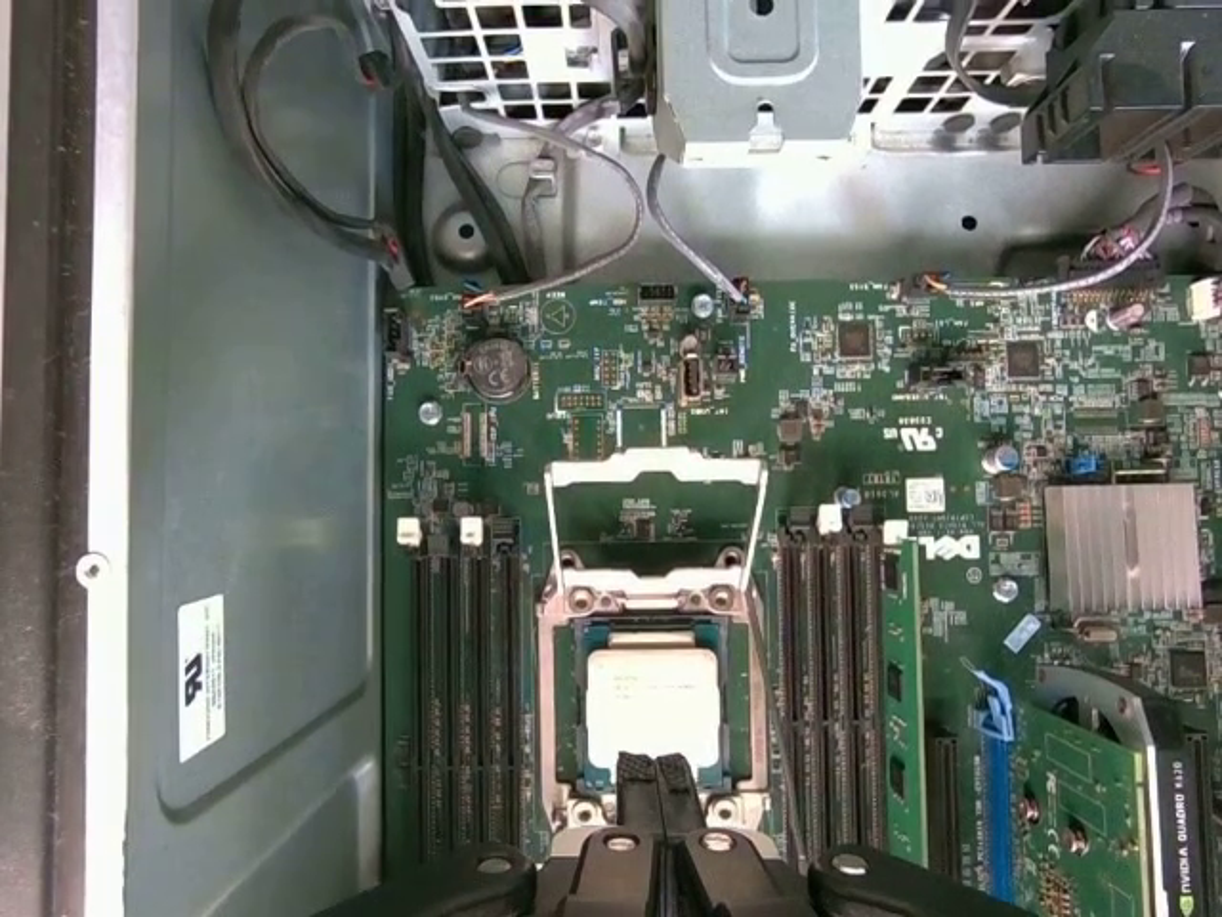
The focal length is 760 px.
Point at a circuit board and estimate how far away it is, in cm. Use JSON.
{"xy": [957, 428], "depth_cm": 25.7}
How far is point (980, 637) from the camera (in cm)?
25.3
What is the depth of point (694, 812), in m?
0.124
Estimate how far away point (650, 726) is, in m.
0.245
